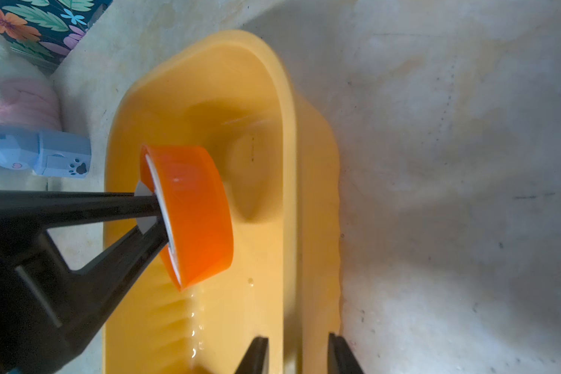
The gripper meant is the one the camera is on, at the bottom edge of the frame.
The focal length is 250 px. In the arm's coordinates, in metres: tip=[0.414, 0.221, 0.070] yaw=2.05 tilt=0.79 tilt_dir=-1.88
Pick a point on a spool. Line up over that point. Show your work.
Spool: at (196, 211)
Going straight down, the gripper lands at: (347, 311)
Error right in the picture ≈ -0.054 m
Error up in the picture ≈ 0.050 m
Picture right, in the arm's axes = (cos(yaw), sin(yaw)) = (cos(2.05), sin(2.05)) = (-0.461, 0.887)
Picture up, in the arm's axes = (-sin(yaw), cos(yaw)) = (-0.887, -0.461)
Move = error right × picture right + error up × picture up = -0.054 × (-0.461, 0.887) + 0.050 × (-0.887, -0.461) = (-0.019, -0.071) m
Goal = tip + move = (0.414, 0.221) + (-0.019, -0.071) = (0.395, 0.150) m
Distance to move = √((-0.019)² + (-0.071)²) = 0.073 m
Lined up before the move (within 0.02 m)? 0.073 ≥ 0.02, so no
